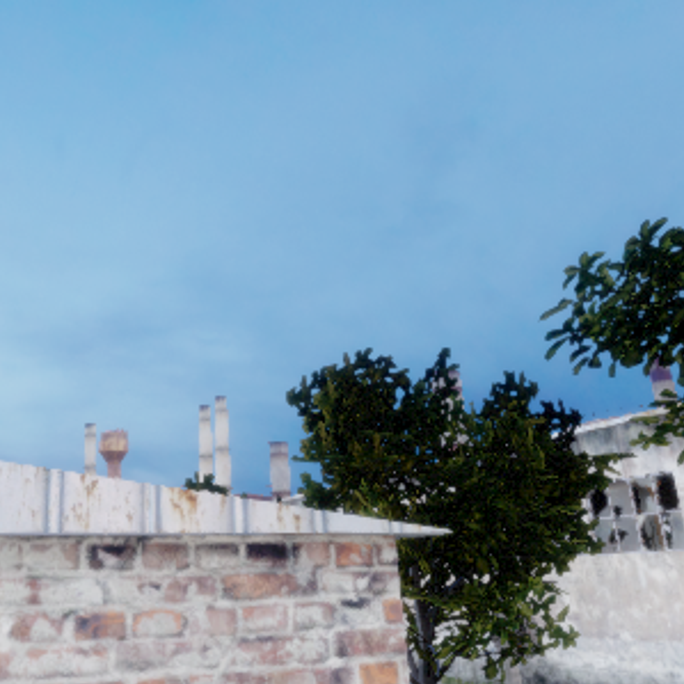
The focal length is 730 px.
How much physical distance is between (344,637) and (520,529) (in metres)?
7.81

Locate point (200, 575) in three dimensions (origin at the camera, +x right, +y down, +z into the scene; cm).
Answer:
(-85, 136, 419)

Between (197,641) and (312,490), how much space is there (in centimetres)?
1154

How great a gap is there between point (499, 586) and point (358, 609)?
8296 millimetres

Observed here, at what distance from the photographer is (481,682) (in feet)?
111

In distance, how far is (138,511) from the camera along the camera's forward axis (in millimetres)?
3855

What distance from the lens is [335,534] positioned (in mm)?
4596

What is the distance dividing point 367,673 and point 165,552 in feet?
4.85

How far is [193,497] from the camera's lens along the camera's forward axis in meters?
4.05

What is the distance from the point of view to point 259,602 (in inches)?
171

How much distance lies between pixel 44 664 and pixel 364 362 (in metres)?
9.10

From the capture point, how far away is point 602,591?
29.4 metres

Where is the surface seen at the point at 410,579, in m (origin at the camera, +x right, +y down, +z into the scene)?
(0.89, 3.47, 11.07)

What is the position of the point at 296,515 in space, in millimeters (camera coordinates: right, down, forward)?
(-305, 1030, 4367)

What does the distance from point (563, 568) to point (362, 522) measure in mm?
8491

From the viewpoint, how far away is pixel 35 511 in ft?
11.7

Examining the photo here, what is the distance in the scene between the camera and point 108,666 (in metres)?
3.76

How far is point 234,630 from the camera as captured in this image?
4.21m
